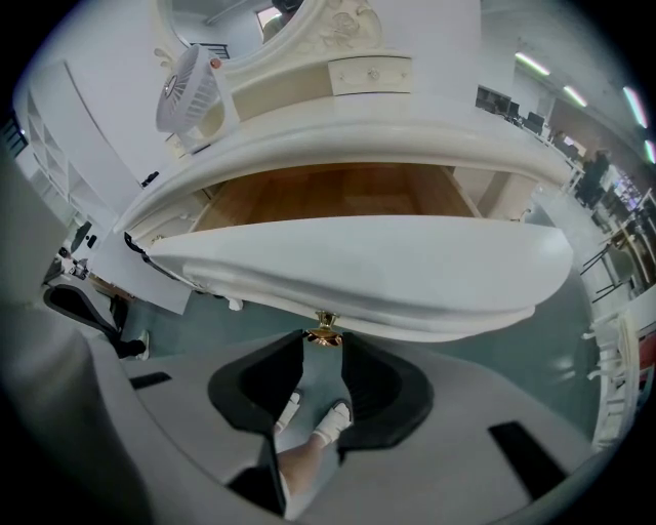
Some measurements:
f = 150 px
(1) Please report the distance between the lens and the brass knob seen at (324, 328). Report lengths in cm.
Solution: The camera is 11.0 centimeters from the brass knob seen at (324, 328).
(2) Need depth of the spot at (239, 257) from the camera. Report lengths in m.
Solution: Estimated at 0.094 meters.
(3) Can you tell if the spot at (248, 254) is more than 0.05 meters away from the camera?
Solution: yes
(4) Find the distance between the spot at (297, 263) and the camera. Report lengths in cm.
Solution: It's about 8.5 centimeters away.
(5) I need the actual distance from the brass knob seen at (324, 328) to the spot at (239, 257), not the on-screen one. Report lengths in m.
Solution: 0.078 meters
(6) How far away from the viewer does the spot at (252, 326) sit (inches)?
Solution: Maybe 31.7 inches.
